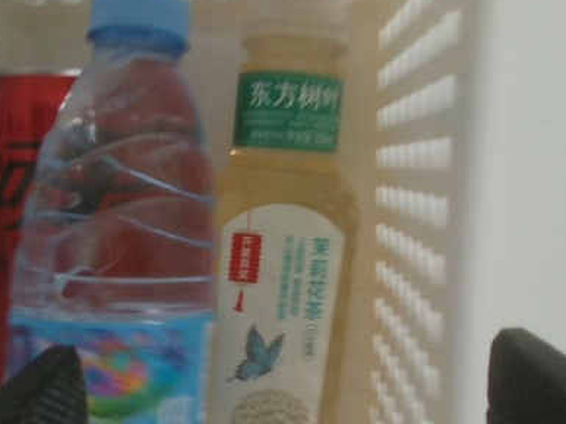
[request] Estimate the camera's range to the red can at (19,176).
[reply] Its depth is about 24.0 centimetres.
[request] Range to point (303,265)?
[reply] Roughly 22.9 centimetres.
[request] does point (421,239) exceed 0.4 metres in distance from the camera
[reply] no
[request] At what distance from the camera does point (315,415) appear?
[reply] Around 23.3 centimetres.
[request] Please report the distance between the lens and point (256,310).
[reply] Around 23.0 centimetres.
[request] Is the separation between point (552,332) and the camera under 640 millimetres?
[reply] yes
